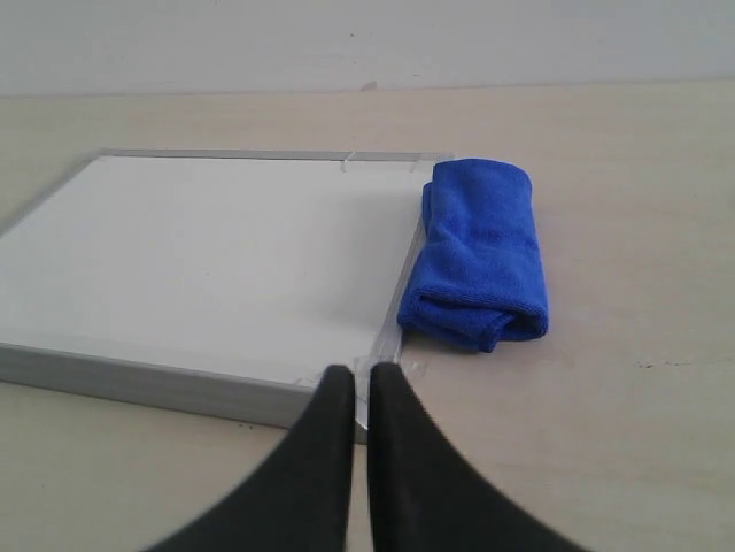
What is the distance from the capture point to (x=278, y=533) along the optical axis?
2.47 inches

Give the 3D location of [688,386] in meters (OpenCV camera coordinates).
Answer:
(0.171, 0.071, 0.304)

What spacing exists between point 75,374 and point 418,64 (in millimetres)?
493

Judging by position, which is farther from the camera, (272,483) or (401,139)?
(401,139)

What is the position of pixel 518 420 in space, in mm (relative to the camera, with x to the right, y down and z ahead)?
(81, 89, 301)

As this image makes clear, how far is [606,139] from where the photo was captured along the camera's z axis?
20.68 inches

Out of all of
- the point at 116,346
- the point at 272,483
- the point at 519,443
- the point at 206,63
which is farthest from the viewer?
the point at 206,63

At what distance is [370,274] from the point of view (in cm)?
41.3

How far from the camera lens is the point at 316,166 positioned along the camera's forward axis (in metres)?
0.560

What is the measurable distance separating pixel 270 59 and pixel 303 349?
0.476 m

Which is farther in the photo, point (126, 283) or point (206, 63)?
point (206, 63)

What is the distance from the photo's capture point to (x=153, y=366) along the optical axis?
359mm

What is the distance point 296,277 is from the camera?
0.421m

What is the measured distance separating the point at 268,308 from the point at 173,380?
0.080 metres

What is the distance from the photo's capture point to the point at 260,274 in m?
0.431

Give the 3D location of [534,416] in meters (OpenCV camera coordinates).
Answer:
(0.089, 0.087, 0.301)

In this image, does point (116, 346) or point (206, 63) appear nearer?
point (116, 346)

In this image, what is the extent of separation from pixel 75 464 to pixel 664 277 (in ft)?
1.225

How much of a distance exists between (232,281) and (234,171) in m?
0.179

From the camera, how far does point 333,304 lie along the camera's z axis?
0.392 m

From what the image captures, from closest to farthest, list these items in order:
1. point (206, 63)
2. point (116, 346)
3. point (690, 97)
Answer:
point (116, 346)
point (690, 97)
point (206, 63)

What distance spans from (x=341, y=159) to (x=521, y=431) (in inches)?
13.45

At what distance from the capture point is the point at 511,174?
1.387 feet
